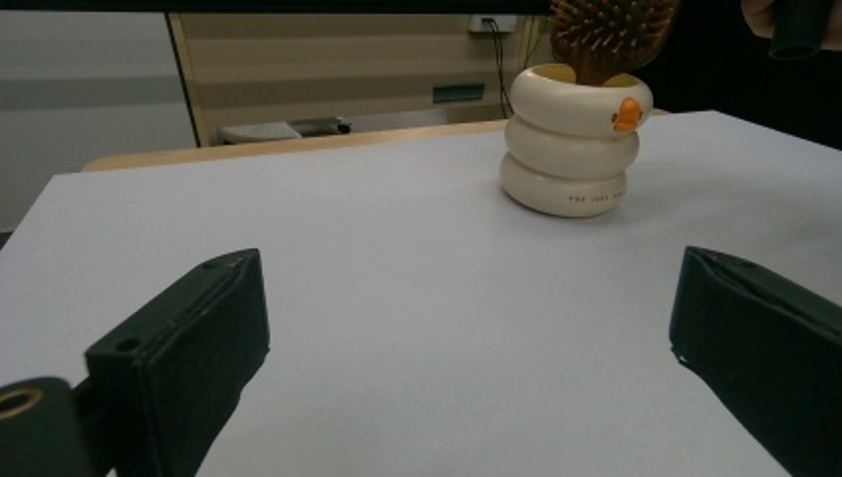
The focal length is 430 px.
If this photo were printed and then turned round through a full circle, which side would the hairbrush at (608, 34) be on, left or right? Right
Say someone nudges the hairbrush straight toward the middle of the picture. Would it slide right or left? Left
